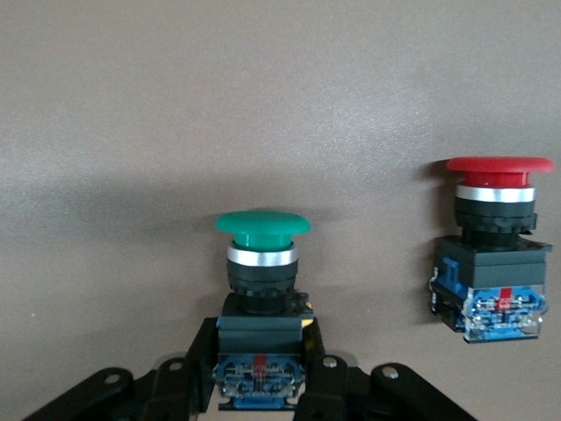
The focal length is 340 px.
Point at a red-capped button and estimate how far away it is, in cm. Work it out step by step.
Position in the image: (486, 171)
Opposite edges: (500, 157), (500, 188)
Span in the image = 188 - 157 = 31 px
True span ~ 1.2 cm
Distance from the camera = focal length * true span / span in the image = 340 * 1.2 / 31 = 13.2 cm
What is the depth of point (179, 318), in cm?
16.2
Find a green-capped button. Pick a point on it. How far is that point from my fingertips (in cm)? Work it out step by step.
Where the fingertips would meet: at (260, 335), depth ~ 16.4 cm
Green-capped button: at (258, 230), depth ~ 12.9 cm
Forward = object depth - fingertip depth = 12.9 - 16.4 = -3.5 cm
Right of the fingertips ~ 0.2 cm
Down from the fingertips ~ -5.3 cm
Distance = sqrt(forward**2 + right**2 + down**2) = sqrt((-3.5)**2 + 0.2**2 + (-5.3)**2) = 6.4 cm
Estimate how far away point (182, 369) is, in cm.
11.4
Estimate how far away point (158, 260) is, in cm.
15.8
